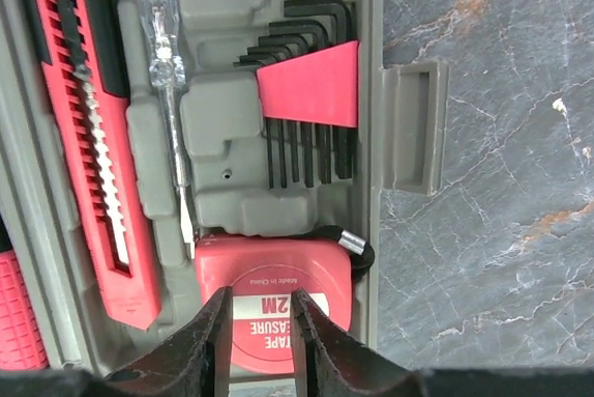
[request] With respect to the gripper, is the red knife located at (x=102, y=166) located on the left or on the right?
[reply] left
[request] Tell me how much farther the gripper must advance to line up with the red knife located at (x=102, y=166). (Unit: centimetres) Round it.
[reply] 4 cm
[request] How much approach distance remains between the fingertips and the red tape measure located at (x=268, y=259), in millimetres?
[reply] 12 mm
